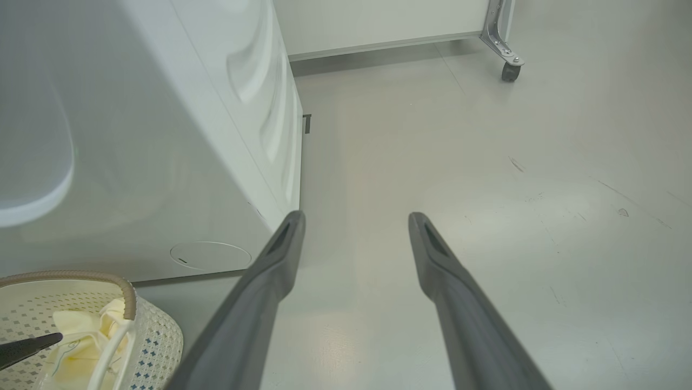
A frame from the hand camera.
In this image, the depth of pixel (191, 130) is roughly 21.7 cm.
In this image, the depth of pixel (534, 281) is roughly 41.3 cm.
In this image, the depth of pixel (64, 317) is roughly 39.5 cm.
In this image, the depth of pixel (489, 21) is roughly 80.4 cm.
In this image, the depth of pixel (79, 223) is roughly 29.6 cm.
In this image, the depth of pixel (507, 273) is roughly 42.6 cm.
